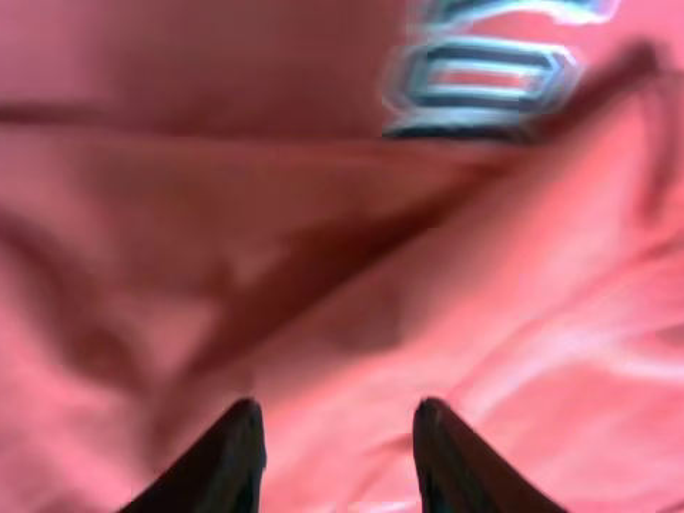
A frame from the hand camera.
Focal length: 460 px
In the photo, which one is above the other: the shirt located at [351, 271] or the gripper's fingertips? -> the shirt located at [351, 271]
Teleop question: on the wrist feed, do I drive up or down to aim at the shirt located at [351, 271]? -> up
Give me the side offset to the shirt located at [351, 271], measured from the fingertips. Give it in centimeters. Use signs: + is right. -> 0.4
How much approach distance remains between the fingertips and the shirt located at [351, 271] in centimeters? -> 4.4
